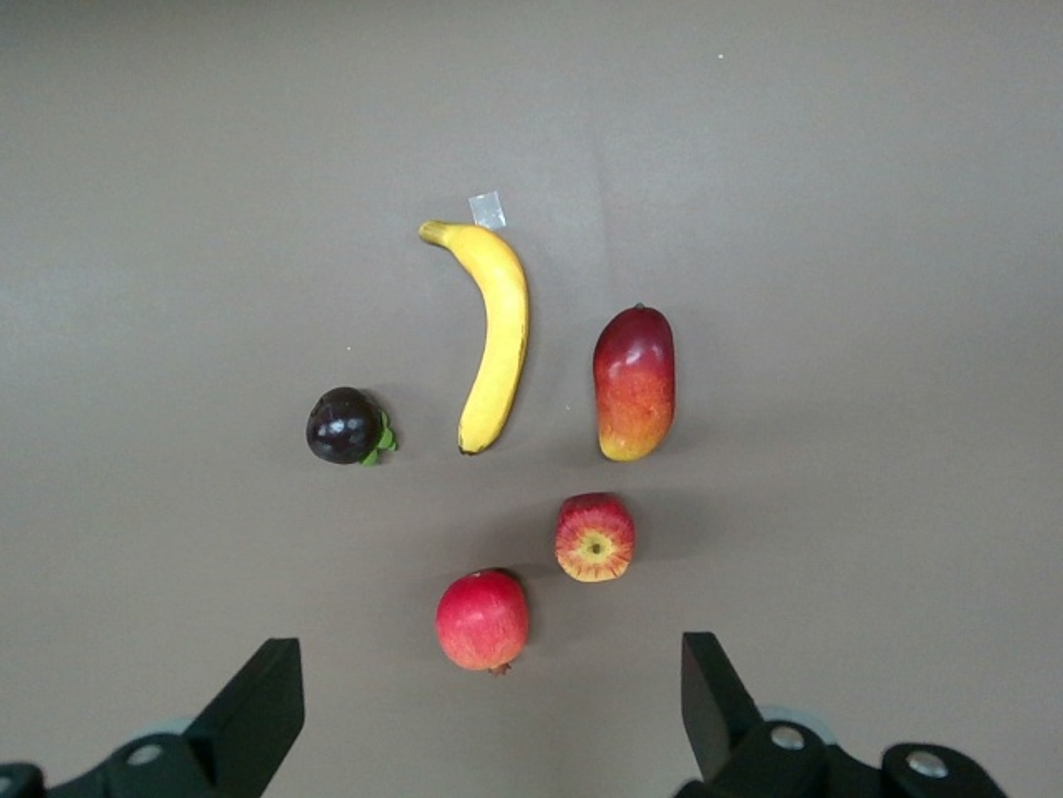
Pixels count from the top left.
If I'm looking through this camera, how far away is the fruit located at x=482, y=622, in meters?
0.510 m

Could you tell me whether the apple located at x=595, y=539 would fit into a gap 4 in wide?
yes

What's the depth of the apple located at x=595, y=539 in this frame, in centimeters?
49.7 cm

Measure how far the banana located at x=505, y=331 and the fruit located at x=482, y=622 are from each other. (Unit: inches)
9.1 in

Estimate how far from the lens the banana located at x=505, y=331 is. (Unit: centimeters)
50.0 cm

